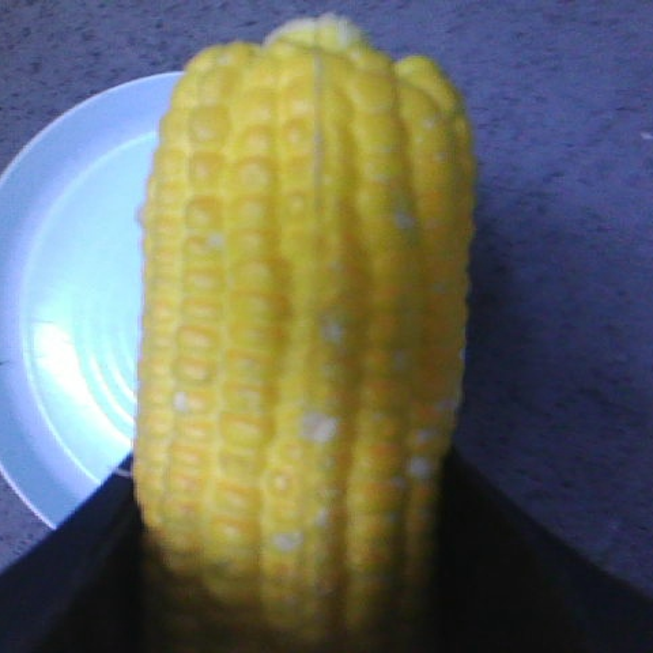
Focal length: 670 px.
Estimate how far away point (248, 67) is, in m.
0.09
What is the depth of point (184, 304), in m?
0.09
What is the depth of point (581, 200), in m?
0.26
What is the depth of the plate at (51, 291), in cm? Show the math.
Actual span ≈ 15.2 cm
Edge pixels: (27, 504), (79, 103)
Span in the image = sqrt((79 - 27)^2 + (504 - 103)^2) = 404 px
Depth = focal length * actual span / span in the image = 670 * 15.2 / 404 = 25.2 cm
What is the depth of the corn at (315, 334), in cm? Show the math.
Actual span ≈ 4.3 cm
Edge pixels: (143, 330), (464, 338)
Span in the image = sqrt((464 - 143)^2 + (338 - 330)^2) = 321 px
Depth = focal length * actual span / span in the image = 670 * 4.3 / 321 = 9.0 cm
